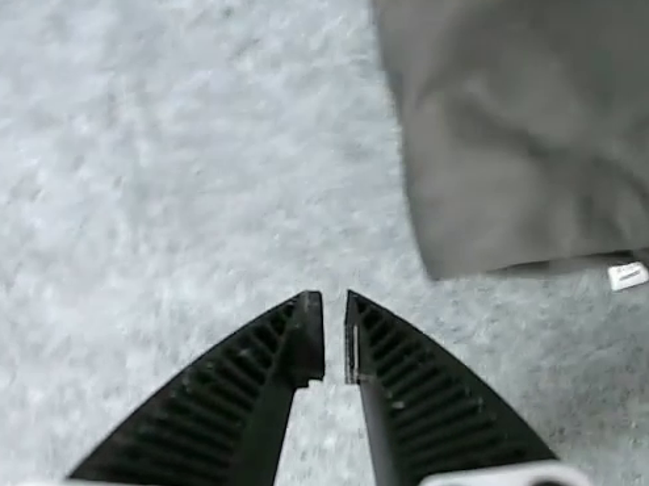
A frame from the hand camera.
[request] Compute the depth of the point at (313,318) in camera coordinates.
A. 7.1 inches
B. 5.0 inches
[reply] B
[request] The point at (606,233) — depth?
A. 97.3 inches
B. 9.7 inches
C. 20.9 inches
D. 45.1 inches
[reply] B
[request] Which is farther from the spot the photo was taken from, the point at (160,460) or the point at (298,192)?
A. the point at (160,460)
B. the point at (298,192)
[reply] B
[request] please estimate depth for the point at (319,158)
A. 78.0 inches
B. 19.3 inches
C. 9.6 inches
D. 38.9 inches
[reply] C
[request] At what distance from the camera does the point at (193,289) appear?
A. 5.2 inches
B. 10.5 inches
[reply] B
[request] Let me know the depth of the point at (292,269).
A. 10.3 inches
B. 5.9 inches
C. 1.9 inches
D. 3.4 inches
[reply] A
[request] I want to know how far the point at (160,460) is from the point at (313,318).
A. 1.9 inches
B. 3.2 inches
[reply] A
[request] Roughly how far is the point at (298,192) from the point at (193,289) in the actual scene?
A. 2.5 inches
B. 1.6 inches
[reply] A
